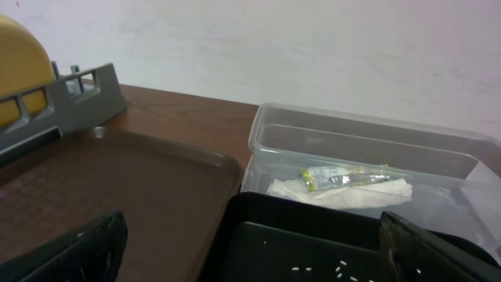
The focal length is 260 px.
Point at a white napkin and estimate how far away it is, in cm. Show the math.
Location: (388, 193)
Edge pixels: (270, 194), (411, 193)
Size in the image = sqrt((411 - 270)^2 + (194 - 193)^2) = 141 px
Actual size: about 19.3 cm
Distance from the camera = focal length * actual size / size in the image = 260 * 19.3 / 141 = 35.6 cm
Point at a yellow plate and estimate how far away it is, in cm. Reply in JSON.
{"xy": [25, 66], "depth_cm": 33.7}
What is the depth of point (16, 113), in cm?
34.4
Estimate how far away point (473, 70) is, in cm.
50.4
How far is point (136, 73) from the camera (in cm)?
64.0
